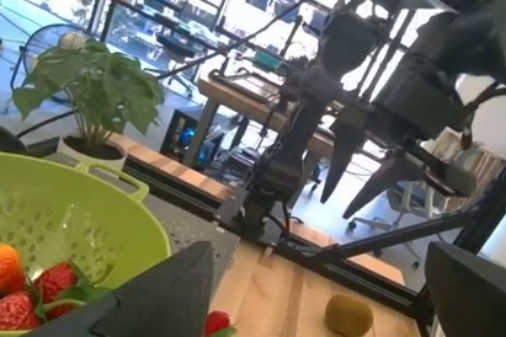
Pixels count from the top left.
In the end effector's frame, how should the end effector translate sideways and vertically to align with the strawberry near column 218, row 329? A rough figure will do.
98 millimetres left, 267 millimetres down
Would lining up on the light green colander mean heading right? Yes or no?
no
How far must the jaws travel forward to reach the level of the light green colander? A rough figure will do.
144 millimetres
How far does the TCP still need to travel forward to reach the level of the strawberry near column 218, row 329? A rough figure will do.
298 millimetres
